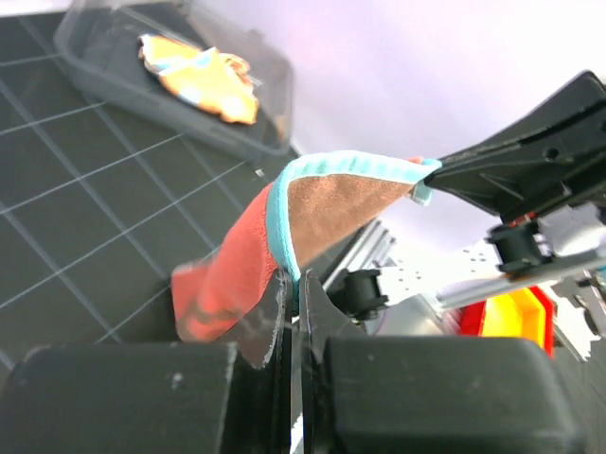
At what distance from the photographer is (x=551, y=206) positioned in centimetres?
27.6

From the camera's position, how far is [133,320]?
53.8 cm

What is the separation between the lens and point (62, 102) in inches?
23.82

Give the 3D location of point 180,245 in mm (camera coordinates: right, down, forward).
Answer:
(-209, 28, 627)

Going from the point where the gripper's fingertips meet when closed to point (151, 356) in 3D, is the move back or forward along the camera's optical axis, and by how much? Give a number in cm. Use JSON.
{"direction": "back", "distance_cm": 11.6}

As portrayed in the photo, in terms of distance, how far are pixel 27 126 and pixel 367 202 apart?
1.904 ft

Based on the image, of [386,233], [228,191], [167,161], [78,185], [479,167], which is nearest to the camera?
[479,167]

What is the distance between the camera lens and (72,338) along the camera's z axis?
1.588 feet

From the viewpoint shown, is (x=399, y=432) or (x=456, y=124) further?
(x=456, y=124)

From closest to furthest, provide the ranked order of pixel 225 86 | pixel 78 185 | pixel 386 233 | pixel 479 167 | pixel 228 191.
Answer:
pixel 479 167, pixel 78 185, pixel 228 191, pixel 225 86, pixel 386 233

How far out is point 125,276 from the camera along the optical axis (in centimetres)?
55.5

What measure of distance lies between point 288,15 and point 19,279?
2.365 ft

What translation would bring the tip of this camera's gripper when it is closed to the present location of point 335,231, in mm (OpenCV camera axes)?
(23, -17, 86)

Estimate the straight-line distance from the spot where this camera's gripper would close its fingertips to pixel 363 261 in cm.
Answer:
74.3

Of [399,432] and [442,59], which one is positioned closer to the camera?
[399,432]

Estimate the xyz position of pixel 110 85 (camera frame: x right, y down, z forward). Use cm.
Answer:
(-31.2, -23.2, 59.4)

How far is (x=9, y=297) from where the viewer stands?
46.3cm

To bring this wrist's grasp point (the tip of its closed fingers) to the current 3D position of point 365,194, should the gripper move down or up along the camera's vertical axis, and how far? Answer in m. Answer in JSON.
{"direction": "up", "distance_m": 0.040}

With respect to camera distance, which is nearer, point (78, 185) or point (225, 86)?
point (78, 185)

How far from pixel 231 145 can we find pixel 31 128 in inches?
12.61

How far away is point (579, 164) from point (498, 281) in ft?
2.033

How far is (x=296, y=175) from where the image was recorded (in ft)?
0.610

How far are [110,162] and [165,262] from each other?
0.630 feet

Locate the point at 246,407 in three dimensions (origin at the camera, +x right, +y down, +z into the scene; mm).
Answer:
(-7, 21, 43)

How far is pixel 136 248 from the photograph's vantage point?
58.1 centimetres

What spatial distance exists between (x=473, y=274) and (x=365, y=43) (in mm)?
511

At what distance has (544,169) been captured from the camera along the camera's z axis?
0.260 meters
